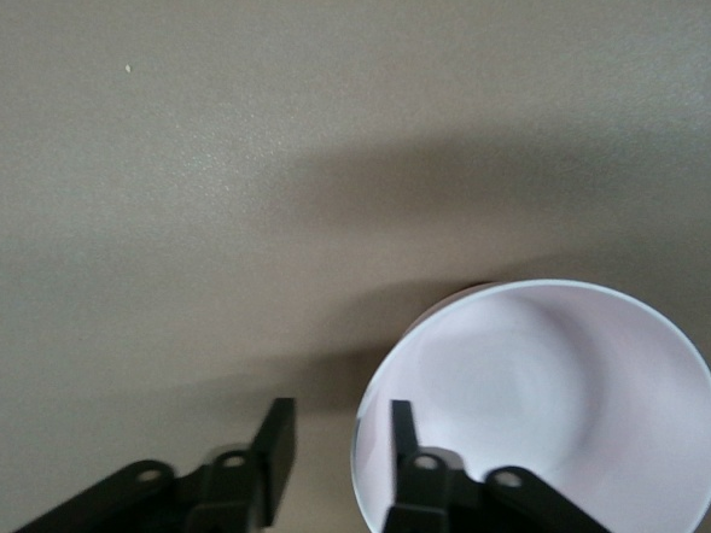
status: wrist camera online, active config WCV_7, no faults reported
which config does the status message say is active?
WCV_7
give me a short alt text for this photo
black gripper at the rim of a pale pink cup or bowl
Estimate the distance from the camera to the pink bowl @ (549, 406). Answer in inches. Return JSON.
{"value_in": 7.4}
Distance from camera to pixel (605, 303): does it exceed 5 inches? Return JSON.
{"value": true}
Give the 3D distance separating pixel (109, 130) and the pink bowl @ (549, 406). Answer in inches. Return JSON.
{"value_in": 7.9}
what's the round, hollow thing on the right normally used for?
it's normally used for holding food or drink.
distance camera pixel (109, 130)
Answer in inches. Return JSON.
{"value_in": 6.8}
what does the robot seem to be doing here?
gripping a cup or bowl by its rim
